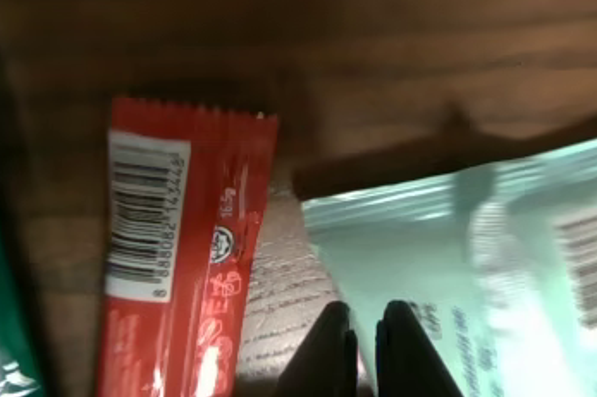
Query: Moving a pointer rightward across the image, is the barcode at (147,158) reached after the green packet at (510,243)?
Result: no
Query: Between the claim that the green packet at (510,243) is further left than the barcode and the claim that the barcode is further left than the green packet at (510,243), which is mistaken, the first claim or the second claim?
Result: the first claim
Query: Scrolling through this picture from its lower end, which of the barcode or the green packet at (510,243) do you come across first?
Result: the green packet
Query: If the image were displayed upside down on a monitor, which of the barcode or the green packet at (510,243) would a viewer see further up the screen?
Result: the green packet
